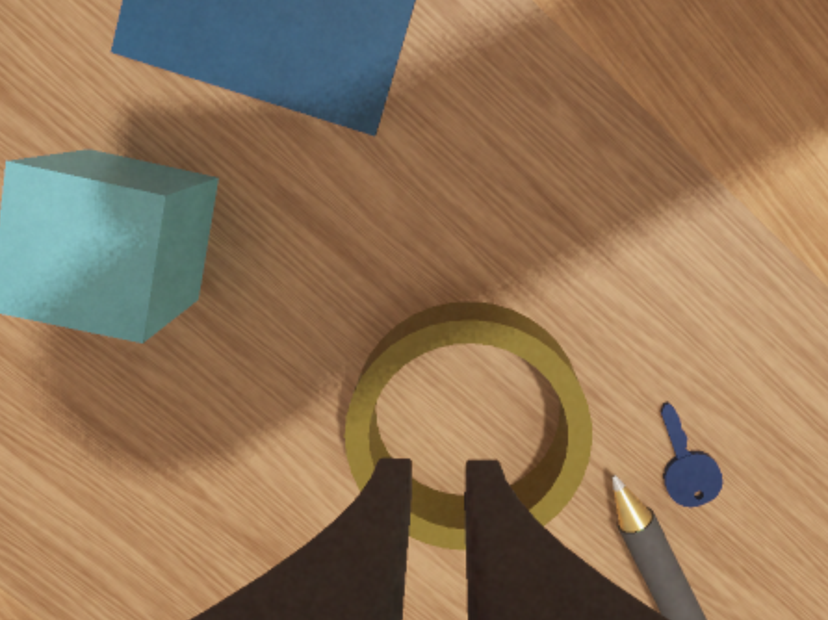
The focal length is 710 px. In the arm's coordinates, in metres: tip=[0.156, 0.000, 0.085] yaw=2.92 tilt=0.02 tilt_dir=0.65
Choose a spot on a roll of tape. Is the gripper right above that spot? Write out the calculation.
Roll of tape: at (481, 327)
Spot straight below the gripper: (450, 257)
Gap right in the picture ≈ 0.013 m
Gap up in the picture ≈ -0.021 m
Picture right, in the arm's axes = (cos(yaw), sin(yaw)) = (cos(2.92), sin(2.92)) = (-0.976, 0.220)
Picture up, in the arm's axes = (-sin(yaw), cos(yaw)) = (-0.220, -0.976)
Move = gap right × picture right + gap up × picture up = 0.013 × (-0.976, 0.220) + (-0.021) × (-0.220, -0.976) = (-0.008, 0.023) m
New position = tip + move = (0.156, 0.000) + (-0.008, 0.023) = (0.148, 0.023) m
Distance to move = √((-0.008)² + 0.023²) = 0.024 m
Lined up (within 0.02 m)? 0.024 ≥ 0.02, so no
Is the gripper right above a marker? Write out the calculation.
Marker: at (659, 565)
Spot straight below the gripper: (450, 257)
Gap right in the picture ≈ 0.089 m
Gap up in the picture ≈ -0.122 m
Picture right, in the arm's axes = (cos(yaw), sin(yaw)) = (cos(2.92), sin(2.92)) = (-0.976, 0.220)
Picture up, in the arm's axes = (-sin(yaw), cos(yaw)) = (-0.220, -0.976)
Move = gap right × picture right + gap up × picture up = 0.089 × (-0.976, 0.220) + (-0.122) × (-0.220, -0.976) = (-0.060, 0.139) m
New position = tip + move = (0.156, 0.000) + (-0.060, 0.139) = (0.096, 0.139) m
Distance to move = √((-0.060)² + 0.139²) = 0.151 m
Lined up (within 0.02 m)? 0.151 ≥ 0.02, so no
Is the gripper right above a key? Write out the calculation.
Key: at (687, 466)
Spot straight below the gripper: (450, 257)
Gap right in the picture ≈ 0.101 m
Gap up in the picture ≈ -0.086 m
Picture right, in the arm's axes = (cos(yaw), sin(yaw)) = (cos(2.92), sin(2.92)) = (-0.976, 0.220)
Picture up, in the arm's axes = (-sin(yaw), cos(yaw)) = (-0.220, -0.976)
Move = gap right × picture right + gap up × picture up = 0.101 × (-0.976, 0.220) + (-0.086) × (-0.220, -0.976) = (-0.080, 0.106) m
New position = tip + move = (0.156, 0.000) + (-0.080, 0.106) = (0.076, 0.106) m
Distance to move = √((-0.080)² + 0.106²) = 0.133 m
Lined up (within 0.02 m)? 0.133 ≥ 0.02, so no
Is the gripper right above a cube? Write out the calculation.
Cube: at (101, 242)
Spot straight below the gripper: (450, 257)
Gap right in the picture ≈ -0.112 m
Gap up in the picture ≈ 0.014 m
Picture right, in the arm's axes = (cos(yaw), sin(yaw)) = (cos(2.92), sin(2.92)) = (-0.976, 0.220)
Picture up, in the arm's axes = (-sin(yaw), cos(yaw)) = (-0.220, -0.976)
Move = gap right × picture right + gap up × picture up = -0.112 × (-0.976, 0.220) + 0.014 × (-0.220, -0.976) = (0.106, -0.038) m
New position = tip + move = (0.156, 0.000) + (0.106, -0.038) = (0.262, -0.038) m
Distance to move = √(0.106² + (-0.038)²) = 0.113 m
Lined up (within 0.02 m)? 0.113 ≥ 0.02, so no
